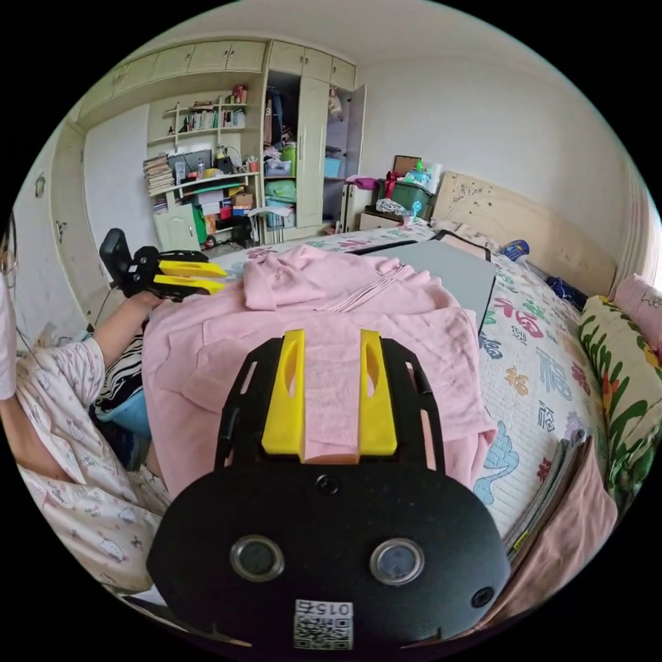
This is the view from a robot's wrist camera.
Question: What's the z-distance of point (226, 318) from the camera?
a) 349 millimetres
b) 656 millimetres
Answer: a

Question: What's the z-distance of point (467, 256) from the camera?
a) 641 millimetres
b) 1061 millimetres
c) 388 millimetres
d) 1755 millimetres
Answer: b

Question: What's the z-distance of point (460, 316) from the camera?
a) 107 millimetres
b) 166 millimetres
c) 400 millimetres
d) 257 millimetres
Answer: c

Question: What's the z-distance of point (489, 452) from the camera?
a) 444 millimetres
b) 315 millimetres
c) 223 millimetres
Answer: c

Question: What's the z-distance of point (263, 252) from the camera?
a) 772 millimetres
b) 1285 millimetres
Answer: a

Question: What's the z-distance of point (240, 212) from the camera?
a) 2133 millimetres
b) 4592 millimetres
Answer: a

